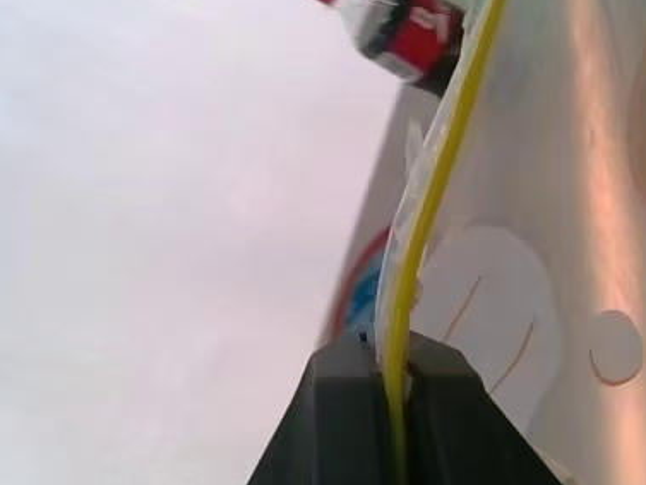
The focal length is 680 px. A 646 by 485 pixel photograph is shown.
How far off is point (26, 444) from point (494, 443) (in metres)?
0.80

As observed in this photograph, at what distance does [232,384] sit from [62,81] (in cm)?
39.7

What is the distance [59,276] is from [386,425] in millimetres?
759

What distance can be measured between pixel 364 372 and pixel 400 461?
11mm

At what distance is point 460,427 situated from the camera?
6.9cm

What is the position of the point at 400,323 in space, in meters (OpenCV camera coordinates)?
(0.010, 0.010, 0.085)

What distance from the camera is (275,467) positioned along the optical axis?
0.223ft

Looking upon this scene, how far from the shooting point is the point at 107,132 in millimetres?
788

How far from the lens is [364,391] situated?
73mm

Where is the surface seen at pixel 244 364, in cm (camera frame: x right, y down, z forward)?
(-9.4, 14.7, 81.4)

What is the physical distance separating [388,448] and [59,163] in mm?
777

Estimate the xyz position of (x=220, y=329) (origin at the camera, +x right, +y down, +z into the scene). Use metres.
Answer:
(-0.122, 0.105, 0.809)

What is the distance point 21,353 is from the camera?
755mm

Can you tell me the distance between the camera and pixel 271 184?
842mm

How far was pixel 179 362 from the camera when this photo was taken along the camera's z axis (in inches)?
31.20

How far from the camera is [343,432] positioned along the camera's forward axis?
68 mm

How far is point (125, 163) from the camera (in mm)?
791

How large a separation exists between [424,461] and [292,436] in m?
0.01
